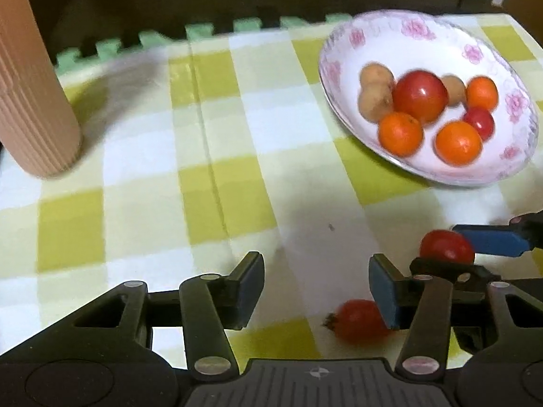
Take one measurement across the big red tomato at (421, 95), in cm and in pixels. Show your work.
Actual span ≈ 4.0 cm
Endpoints: (396, 82), (445, 108)
Apparent span = √((445 − 396)² + (108 − 82)²) = 55 px
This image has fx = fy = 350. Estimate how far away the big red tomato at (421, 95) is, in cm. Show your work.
Distance = focal length × actual span / apparent span = 350 × 4.0 / 55 = 25.5 cm
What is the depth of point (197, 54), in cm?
28.4
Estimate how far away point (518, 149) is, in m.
0.241
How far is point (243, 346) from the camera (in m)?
0.176
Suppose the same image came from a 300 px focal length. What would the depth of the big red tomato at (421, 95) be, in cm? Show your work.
Distance = focal length × actual span / apparent span = 300 × 4.0 / 55 = 21.8 cm
